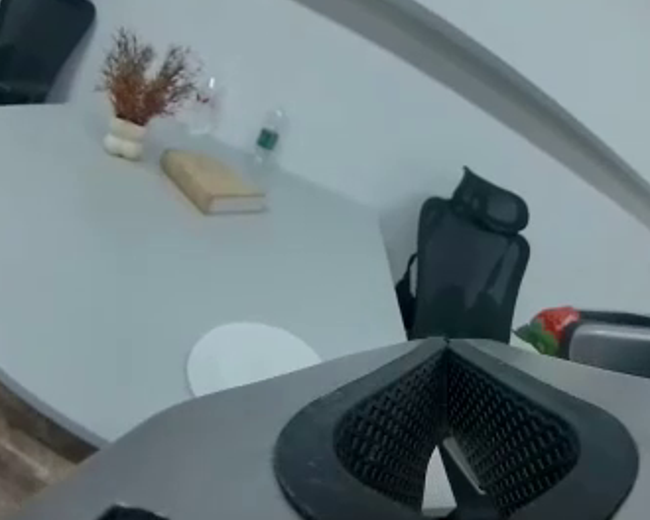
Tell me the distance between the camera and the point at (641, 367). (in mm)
100 millimetres
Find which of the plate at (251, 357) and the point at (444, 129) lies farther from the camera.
the point at (444, 129)
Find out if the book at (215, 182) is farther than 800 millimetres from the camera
no
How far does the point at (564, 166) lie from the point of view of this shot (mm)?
991 millimetres
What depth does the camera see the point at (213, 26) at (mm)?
913 millimetres
